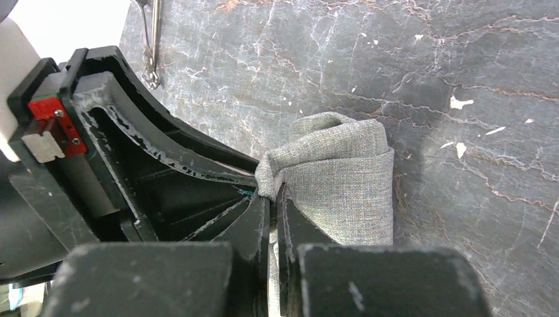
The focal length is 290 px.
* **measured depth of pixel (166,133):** 14.0 cm.
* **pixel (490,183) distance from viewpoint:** 14.3 cm.
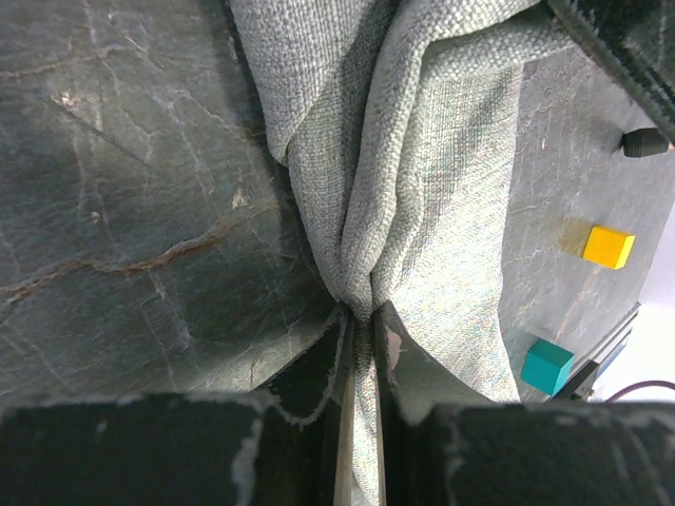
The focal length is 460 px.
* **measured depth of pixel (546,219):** 25.5 cm.
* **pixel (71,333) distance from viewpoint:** 9.4 cm.
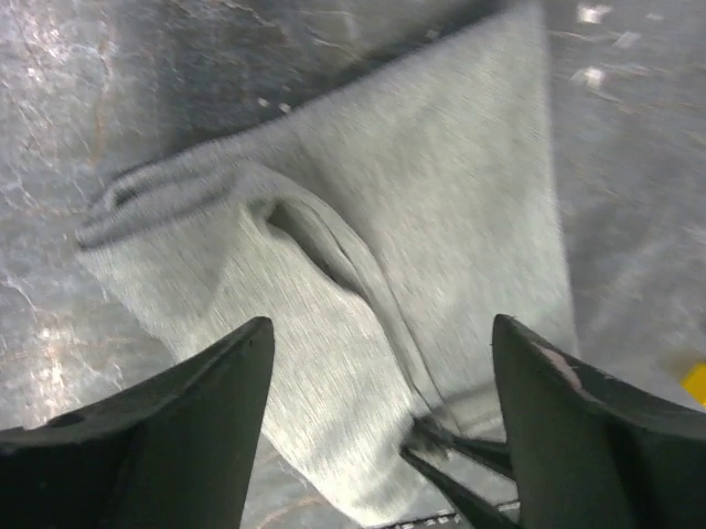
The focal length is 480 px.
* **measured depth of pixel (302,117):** 16.2 cm.
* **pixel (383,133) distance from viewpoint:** 17.0 cm.
